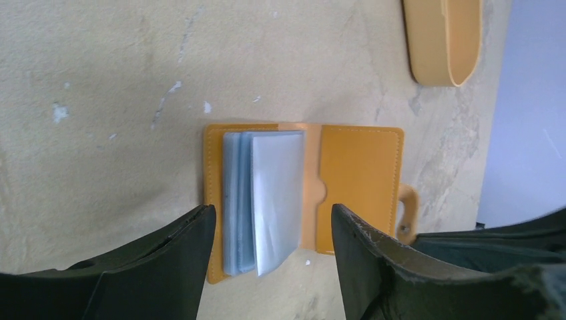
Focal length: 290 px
Prompt: Depth estimate for pixel 265,33, please. (Unit: centimetres) Roughly is fine. Tell me briefly.
Response: 19 cm or so.

Prompt: I need the actual distance from pixel 228,166 to pixel 161,41, not the on-screen one. (Unit: centimetres) Roughly is fine. Tell me briefly.
Response: Roughly 8 cm.

Prompt: Between pixel 462,174 and pixel 161,41, which is at greater depth? Answer in a sentence.
Response: Pixel 462,174 is more distant.

Prompt: How far is it from pixel 17,191 over to pixel 135,31 (centimetres)? Roughly is fine. Tell me briefly.
Response: About 9 cm apart.

Prompt: Does the gap between the lens and pixel 135,31 exceed 6 cm? True or false?
Response: True

Prompt: Pixel 199,291 — depth (centimetres)? Roughly is fine. Answer in a sentence.
Response: I'd say 12 cm.

Prompt: Check whether the distance from the camera to pixel 228,166 is below 10 cm. True or false?
Response: False

